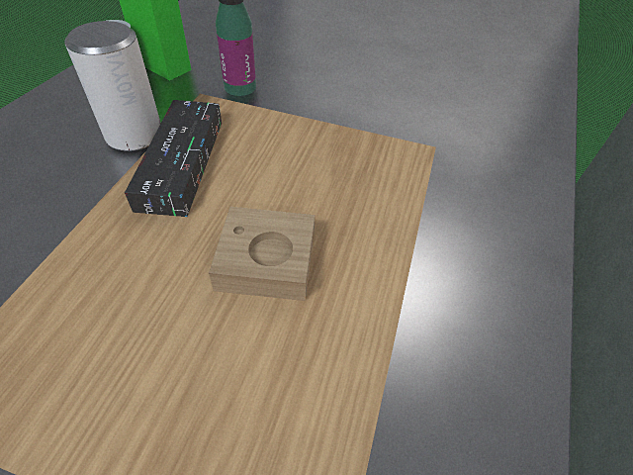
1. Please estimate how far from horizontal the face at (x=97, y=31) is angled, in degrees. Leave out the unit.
0
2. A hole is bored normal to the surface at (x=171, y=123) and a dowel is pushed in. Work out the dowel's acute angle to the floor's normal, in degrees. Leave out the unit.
0
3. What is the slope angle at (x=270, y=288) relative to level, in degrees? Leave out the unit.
90
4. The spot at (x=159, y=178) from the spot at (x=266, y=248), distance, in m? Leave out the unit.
0.136
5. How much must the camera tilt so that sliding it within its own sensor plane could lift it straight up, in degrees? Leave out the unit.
50
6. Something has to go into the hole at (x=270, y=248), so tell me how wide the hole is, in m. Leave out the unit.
0.039
